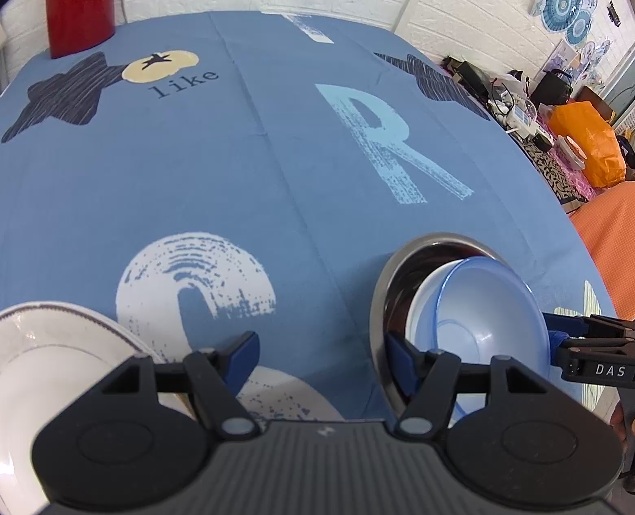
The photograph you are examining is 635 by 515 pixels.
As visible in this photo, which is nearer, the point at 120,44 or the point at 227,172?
the point at 227,172

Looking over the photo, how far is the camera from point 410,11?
0.594m

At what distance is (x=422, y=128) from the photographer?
355 millimetres

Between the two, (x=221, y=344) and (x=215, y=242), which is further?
(x=215, y=242)

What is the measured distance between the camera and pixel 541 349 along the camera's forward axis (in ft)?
0.497

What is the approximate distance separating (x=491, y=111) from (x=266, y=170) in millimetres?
796

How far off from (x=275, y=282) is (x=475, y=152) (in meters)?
0.344

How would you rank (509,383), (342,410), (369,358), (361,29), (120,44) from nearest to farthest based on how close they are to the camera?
(509,383) → (342,410) → (369,358) → (120,44) → (361,29)

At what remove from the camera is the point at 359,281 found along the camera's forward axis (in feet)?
0.706

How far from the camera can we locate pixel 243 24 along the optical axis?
42.9 cm

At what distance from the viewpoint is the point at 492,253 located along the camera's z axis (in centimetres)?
19.3

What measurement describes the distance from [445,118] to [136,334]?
46.5 cm

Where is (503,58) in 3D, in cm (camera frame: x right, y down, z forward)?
(70.5, -77.8, 81.8)

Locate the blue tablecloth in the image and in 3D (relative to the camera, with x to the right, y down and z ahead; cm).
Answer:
(246,165), at (-6.0, -7.8, 24.4)

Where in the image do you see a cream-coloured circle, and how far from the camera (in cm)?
(159, 65), 30.4 cm

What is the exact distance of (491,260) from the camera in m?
0.164

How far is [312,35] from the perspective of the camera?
457mm

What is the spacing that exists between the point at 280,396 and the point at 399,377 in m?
0.078

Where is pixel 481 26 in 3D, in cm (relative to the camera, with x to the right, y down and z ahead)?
(52.8, -77.0, 66.8)
